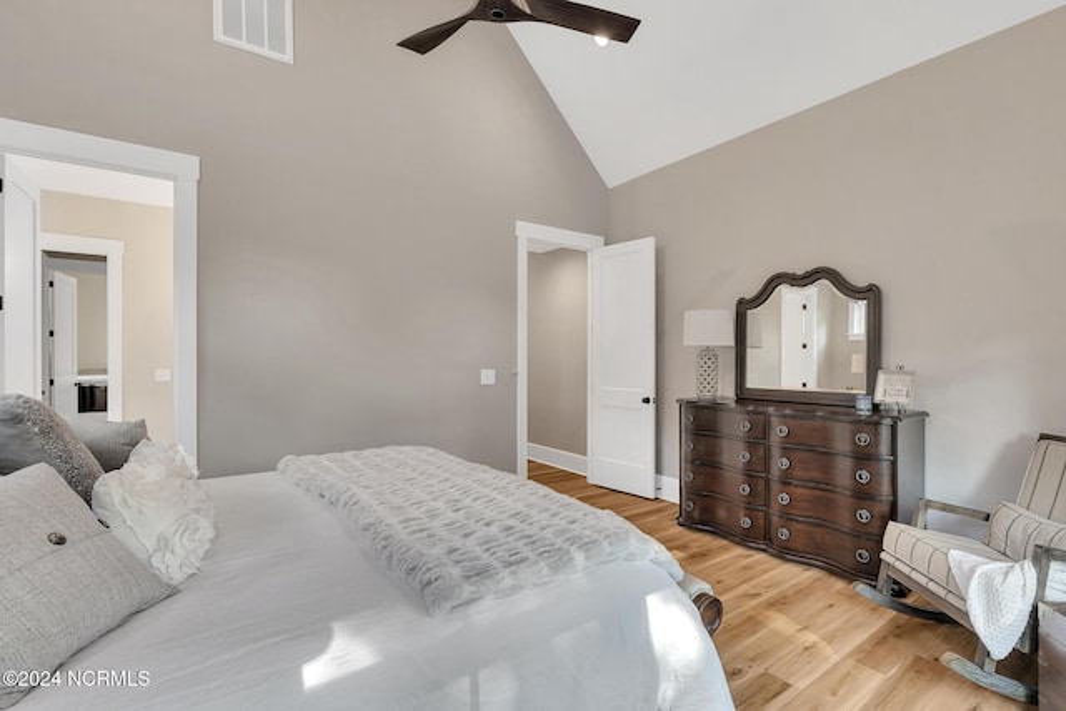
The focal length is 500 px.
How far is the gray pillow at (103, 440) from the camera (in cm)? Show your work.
Opposite edges: (72, 431), (148, 431)
Actual span ≈ 24.7 cm
Apparent span = 148 - 72 = 76 px
Distance = focal length · actual span / apparent span = 500 · 24.7 / 76 = 162.5 cm
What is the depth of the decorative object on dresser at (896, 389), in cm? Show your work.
Opposite edges: (897, 367), (897, 412)
Actual span ≈ 24.8 cm
Apparent span = 412 - 367 = 45 px
Distance = focal length · actual span / apparent span = 500 · 24.8 / 45 = 275.6 cm
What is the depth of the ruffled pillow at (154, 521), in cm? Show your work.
Opposite edges: (101, 475), (198, 571)
Actual span ≈ 32.3 cm
Apparent span = √((198 - 101)² + (571 - 475)²) = 136 px
Distance = focal length · actual span / apparent span = 500 · 32.3 / 136 = 118.7 cm
